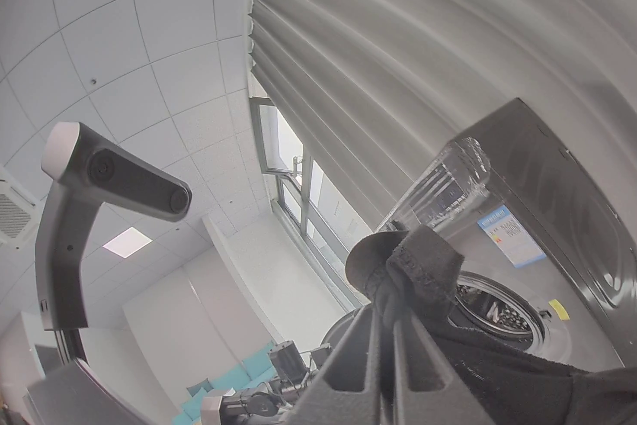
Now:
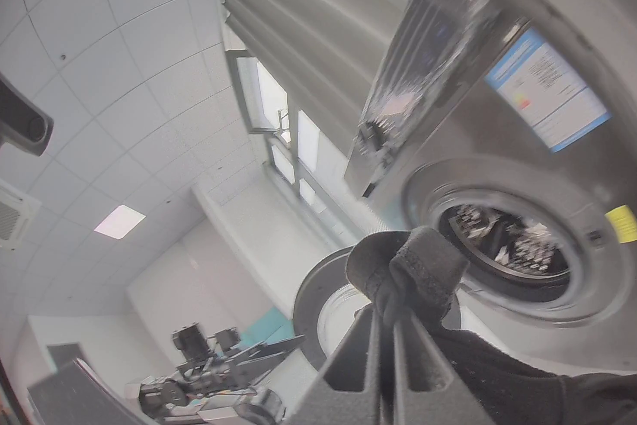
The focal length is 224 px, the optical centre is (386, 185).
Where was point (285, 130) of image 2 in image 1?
[298, 174]
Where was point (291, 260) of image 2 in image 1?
[292, 297]
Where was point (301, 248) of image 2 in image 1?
[303, 286]
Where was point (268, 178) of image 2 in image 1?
[275, 215]
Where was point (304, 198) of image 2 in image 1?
[309, 235]
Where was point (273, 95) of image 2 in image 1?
[289, 141]
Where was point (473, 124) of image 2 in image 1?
[467, 243]
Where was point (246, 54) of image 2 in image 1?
[268, 102]
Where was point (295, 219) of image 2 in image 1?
[298, 257]
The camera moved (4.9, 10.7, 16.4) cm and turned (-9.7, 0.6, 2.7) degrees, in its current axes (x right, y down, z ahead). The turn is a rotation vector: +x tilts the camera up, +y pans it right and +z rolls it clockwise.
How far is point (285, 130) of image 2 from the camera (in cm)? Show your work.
In image 1: (298, 174)
Lens distortion: too large to triangulate
Depth ~ 253.1 cm
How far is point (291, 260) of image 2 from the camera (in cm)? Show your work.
In image 1: (292, 297)
Lens distortion: too large to triangulate
Depth ~ 365.5 cm
